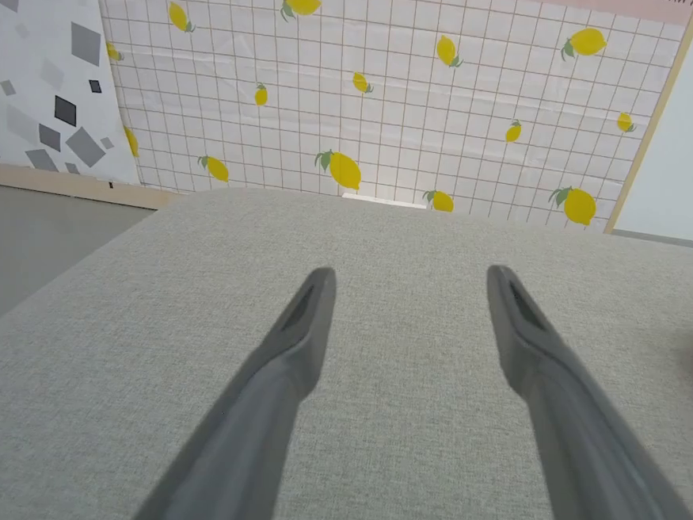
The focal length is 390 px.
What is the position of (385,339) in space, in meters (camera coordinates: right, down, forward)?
(0.027, 0.054, 0.265)

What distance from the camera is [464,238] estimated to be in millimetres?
384

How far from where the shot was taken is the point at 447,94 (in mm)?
815

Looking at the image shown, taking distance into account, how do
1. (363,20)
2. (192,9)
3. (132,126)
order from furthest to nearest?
(132,126)
(192,9)
(363,20)

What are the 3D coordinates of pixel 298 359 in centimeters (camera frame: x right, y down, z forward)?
(-1.0, 2.1, 8.5)

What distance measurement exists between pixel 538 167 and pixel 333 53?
528 mm

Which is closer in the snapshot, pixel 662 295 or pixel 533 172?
pixel 662 295

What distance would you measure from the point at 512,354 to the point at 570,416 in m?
0.020

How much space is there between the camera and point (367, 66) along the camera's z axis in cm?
82.3

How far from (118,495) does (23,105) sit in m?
1.278

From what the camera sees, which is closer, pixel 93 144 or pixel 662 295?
pixel 662 295

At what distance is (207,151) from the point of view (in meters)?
1.033

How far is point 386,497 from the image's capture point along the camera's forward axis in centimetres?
18.5

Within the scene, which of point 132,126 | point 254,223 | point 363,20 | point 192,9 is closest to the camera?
point 254,223

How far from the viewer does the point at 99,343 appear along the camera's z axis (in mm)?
273

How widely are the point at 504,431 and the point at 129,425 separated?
0.204 metres

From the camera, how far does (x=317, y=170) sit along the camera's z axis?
986 millimetres

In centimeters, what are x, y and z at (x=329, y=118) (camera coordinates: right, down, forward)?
(-3.8, -33.3, 90.5)

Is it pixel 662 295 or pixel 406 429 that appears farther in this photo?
pixel 662 295

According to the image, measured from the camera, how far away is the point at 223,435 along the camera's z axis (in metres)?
0.067

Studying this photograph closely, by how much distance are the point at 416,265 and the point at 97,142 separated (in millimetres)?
1095

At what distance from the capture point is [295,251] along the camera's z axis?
1.174 ft

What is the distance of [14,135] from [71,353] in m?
1.231
